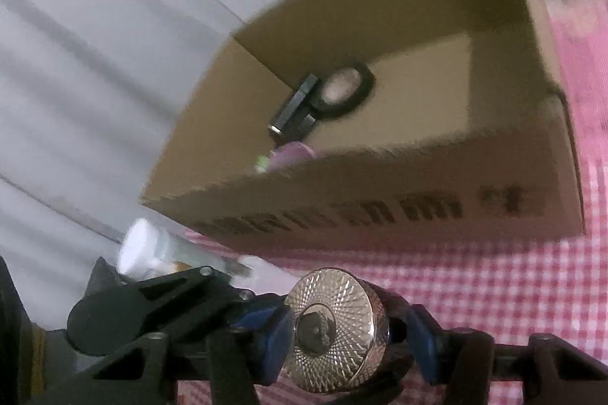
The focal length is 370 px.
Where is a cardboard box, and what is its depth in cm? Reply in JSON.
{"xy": [453, 194], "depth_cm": 17.1}
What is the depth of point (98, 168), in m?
1.002
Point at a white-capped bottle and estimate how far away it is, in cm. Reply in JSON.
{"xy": [142, 246], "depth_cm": 27.0}
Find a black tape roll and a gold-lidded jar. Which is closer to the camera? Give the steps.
Black tape roll: at (346, 90), depth ≈ 36.3 cm
Gold-lidded jar: at (336, 331), depth ≈ 12.6 cm
Depths: 12.6 < 36.3
Closer: gold-lidded jar
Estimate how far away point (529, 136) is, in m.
0.119
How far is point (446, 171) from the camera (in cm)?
15.3
